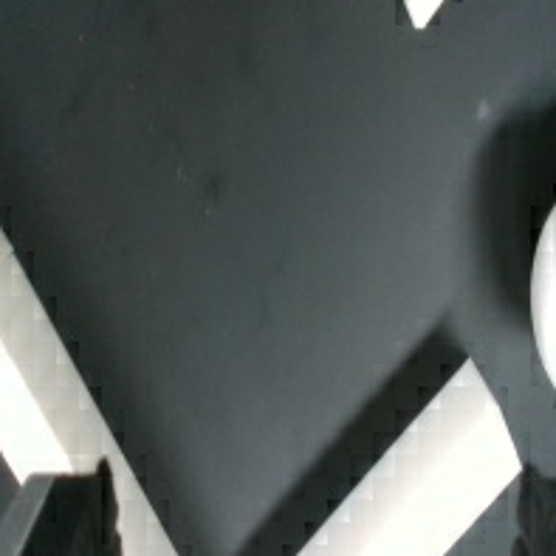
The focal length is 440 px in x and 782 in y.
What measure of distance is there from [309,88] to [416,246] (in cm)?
6.4

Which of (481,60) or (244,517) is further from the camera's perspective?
(244,517)

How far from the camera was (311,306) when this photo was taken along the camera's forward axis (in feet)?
0.684

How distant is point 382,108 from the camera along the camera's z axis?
7.61 inches

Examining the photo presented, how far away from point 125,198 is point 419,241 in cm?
13.3

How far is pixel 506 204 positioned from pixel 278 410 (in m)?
0.119

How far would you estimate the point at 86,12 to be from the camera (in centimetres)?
18.6

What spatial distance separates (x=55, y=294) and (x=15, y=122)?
45mm

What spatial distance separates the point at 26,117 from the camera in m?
0.192

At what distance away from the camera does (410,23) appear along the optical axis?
18.8 cm

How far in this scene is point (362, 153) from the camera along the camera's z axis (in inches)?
7.75

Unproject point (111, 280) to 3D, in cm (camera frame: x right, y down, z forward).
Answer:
(-7.6, 0.1, 20.5)

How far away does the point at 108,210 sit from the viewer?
200 millimetres

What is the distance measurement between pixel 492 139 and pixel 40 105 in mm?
196

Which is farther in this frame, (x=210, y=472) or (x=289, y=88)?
(x=210, y=472)

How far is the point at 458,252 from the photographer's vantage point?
0.205m

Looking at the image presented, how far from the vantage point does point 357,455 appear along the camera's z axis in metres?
0.222

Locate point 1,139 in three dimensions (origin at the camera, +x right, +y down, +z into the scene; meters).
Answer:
(-0.119, -0.033, 0.194)

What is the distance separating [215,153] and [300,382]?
7.3 cm

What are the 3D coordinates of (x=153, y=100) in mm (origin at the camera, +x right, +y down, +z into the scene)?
(-53, -43, 192)

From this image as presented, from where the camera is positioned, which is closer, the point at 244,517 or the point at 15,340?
the point at 15,340
